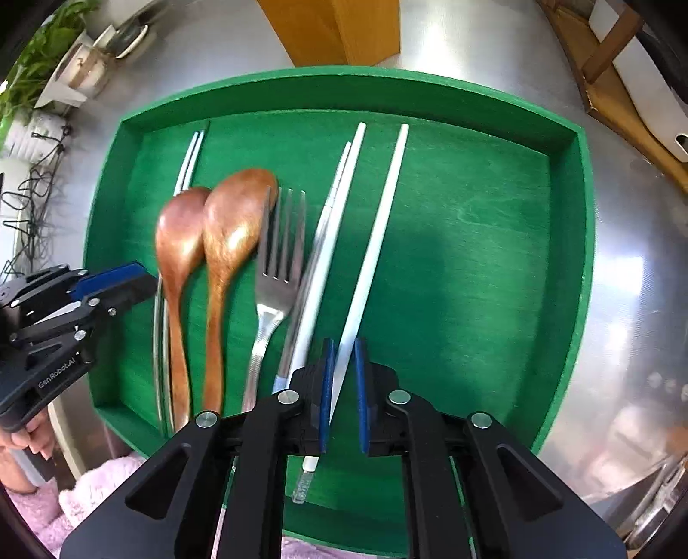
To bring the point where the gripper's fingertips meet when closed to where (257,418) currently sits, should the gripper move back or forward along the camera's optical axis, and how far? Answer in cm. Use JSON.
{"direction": "back", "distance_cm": 6.0}

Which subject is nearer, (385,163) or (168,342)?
(385,163)

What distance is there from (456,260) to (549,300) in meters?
0.06

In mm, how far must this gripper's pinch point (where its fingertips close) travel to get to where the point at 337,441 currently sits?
55

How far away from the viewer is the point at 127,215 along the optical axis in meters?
0.16

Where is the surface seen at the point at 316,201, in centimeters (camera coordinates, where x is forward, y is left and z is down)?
(13.2, 1.4, -4.2)

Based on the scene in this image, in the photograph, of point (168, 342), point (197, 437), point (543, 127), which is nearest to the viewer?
point (197, 437)

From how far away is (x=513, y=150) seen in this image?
0.11 m

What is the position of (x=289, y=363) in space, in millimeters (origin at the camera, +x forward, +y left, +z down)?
(132, 28, 42)

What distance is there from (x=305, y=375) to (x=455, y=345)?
75mm

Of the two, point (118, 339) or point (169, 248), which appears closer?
point (169, 248)

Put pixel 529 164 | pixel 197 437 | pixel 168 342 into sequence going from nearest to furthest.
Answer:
1. pixel 197 437
2. pixel 529 164
3. pixel 168 342

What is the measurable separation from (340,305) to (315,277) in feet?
0.06

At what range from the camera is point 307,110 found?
13.2 cm

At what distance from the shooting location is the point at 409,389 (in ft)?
0.41

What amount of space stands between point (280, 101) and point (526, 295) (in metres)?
0.17

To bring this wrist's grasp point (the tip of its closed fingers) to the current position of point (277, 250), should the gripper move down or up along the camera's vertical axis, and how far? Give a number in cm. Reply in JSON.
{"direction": "up", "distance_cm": 5.3}

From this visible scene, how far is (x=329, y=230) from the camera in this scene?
0.13 meters

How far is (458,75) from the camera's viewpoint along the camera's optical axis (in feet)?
0.42

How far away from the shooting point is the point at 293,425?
2.80 inches

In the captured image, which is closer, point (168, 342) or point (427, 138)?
point (427, 138)

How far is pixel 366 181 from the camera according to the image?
128mm

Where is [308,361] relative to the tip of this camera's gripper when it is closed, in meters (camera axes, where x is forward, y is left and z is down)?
(0.004, 0.019, 0.005)

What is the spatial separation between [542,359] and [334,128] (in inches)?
6.51

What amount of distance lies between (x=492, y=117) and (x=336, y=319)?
0.13 m

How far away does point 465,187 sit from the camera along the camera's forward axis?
11.9 cm

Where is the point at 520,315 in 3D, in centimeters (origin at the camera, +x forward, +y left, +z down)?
(11.5, -9.2, 1.7)
